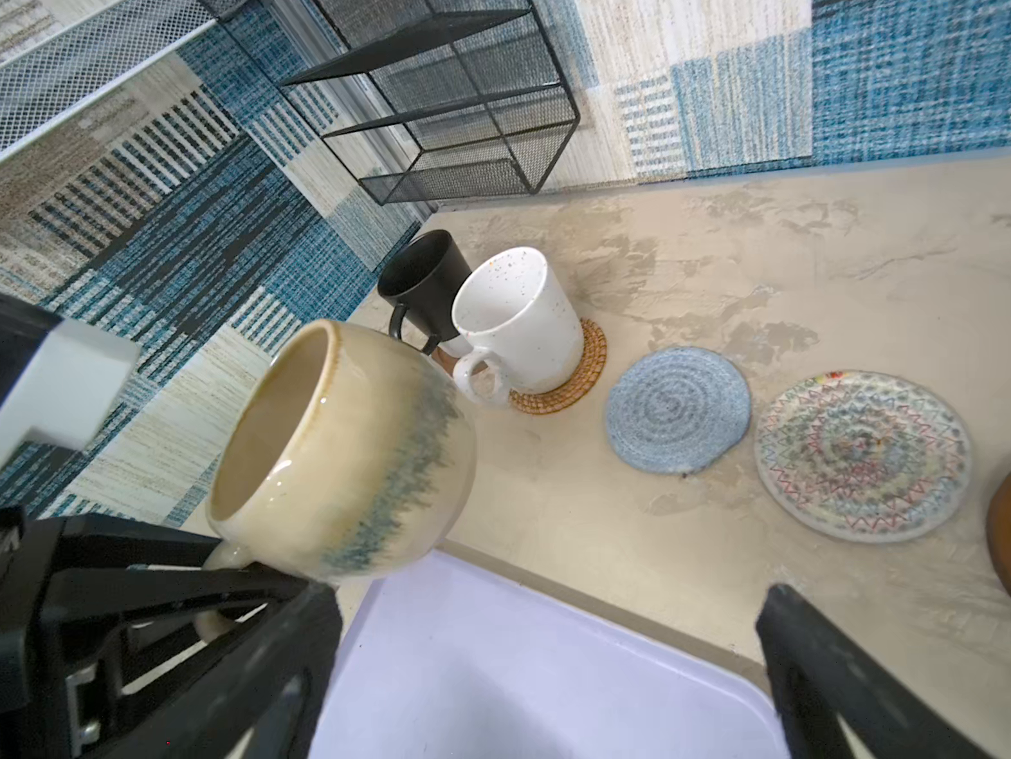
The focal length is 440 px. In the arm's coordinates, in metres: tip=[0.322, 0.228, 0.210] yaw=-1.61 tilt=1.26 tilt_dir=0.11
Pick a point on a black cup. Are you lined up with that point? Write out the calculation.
Black cup: pixel (422, 299)
Spot straight below the gripper: (707, 724)
Error right in the picture ~ -0.169 m
Error up in the picture ~ 0.297 m
Picture right, in the arm's axes = (cos(yaw), sin(yaw)) = (cos(-1.61), sin(-1.61)) = (-0.039, -0.999)
Picture up, in the arm's axes = (-sin(yaw), cos(yaw)) = (0.999, -0.039)
Move = error right * picture right + error up * picture up = -0.169 * (-0.039, -0.999) + 0.297 * (0.999, -0.039) = (0.303, 0.157) m
Target = tip + move = (0.322, 0.228) + (0.303, 0.157) = (0.625, 0.385) m
Distance to move = sqrt(0.303**2 + 0.157**2) = 0.341 m
Lined up (within 0.02 m)? 0.341 >= 0.02, so no
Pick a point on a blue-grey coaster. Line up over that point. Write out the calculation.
Blue-grey coaster: pixel (679, 400)
Spot straight below the gripper: (707, 724)
Error right in the picture ~ 0.027 m (measured parallel to the ground, though from here the point appears left of the landing spot)
Error up in the picture ~ 0.181 m
Picture right, in the arm's axes = (cos(yaw), sin(yaw)) = (cos(-1.61), sin(-1.61)) = (-0.039, -0.999)
Picture up, in the arm's axes = (-sin(yaw), cos(yaw)) = (0.999, -0.039)
Move = error right * picture right + error up * picture up = 0.027 * (-0.039, -0.999) + 0.181 * (0.999, -0.039) = (0.180, -0.034) m
Target = tip + move = (0.322, 0.228) + (0.180, -0.034) = (0.502, 0.194) m
Distance to move = sqrt(0.180**2 + (-0.034)**2) = 0.183 m
Already lined up (within 0.02 m)? 0.183 >= 0.02, so no
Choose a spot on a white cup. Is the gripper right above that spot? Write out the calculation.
White cup: pixel (516, 320)
Spot straight below the gripper: (707, 724)
Error right in the picture ~ -0.066 m
Error up in the picture ~ 0.218 m
Picture right, in the arm's axes = (cos(yaw), sin(yaw)) = (cos(-1.61), sin(-1.61)) = (-0.039, -0.999)
Picture up, in the arm's axes = (-sin(yaw), cos(yaw)) = (0.999, -0.039)
Move = error right * picture right + error up * picture up = -0.066 * (-0.039, -0.999) + 0.218 * (0.999, -0.039) = (0.220, 0.057) m
Target = tip + move = (0.322, 0.228) + (0.220, 0.057) = (0.542, 0.285) m
Distance to move = sqrt(0.220**2 + 0.057**2) = 0.227 m
Lined up (within 0.02 m)? 0.227 >= 0.02, so no
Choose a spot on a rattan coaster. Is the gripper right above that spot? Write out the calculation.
Rattan coaster: pixel (554, 400)
Spot straight below the gripper: (707, 724)
Error right in the picture ~ -0.078 m
Error up in the picture ~ 0.219 m
Picture right, in the arm's axes = (cos(yaw), sin(yaw)) = (cos(-1.61), sin(-1.61)) = (-0.039, -0.999)
Picture up, in the arm's axes = (-sin(yaw), cos(yaw)) = (0.999, -0.039)
Move = error right * picture right + error up * picture up = -0.078 * (-0.039, -0.999) + 0.219 * (0.999, -0.039) = (0.222, 0.069) m
Target = tip + move = (0.322, 0.228) + (0.222, 0.069) = (0.544, 0.297) m
Distance to move = sqrt(0.222**2 + 0.069**2) = 0.232 m
Lined up (within 0.02 m)? 0.232 >= 0.02, so no
